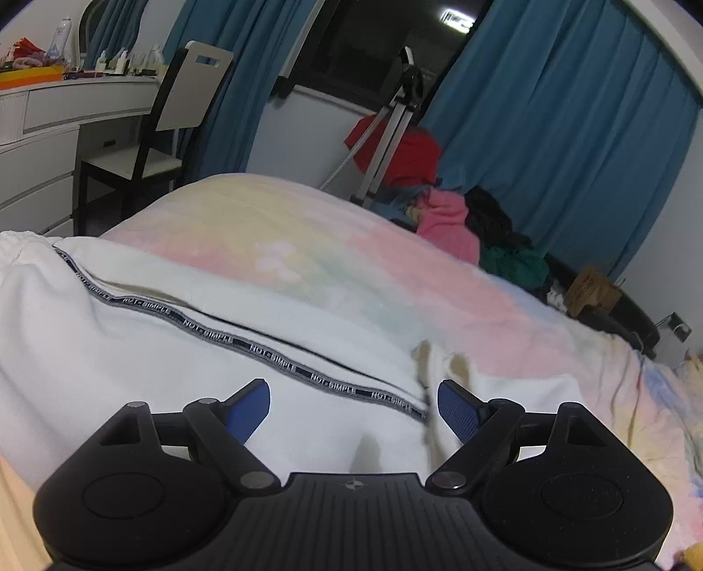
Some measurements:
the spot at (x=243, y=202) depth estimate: 550 millimeters
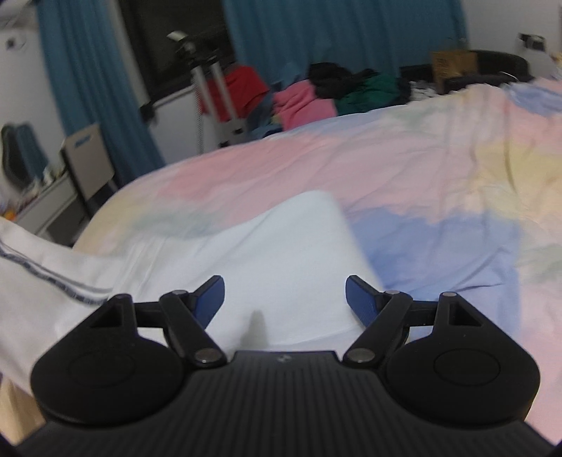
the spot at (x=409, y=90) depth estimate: 1062 millimeters
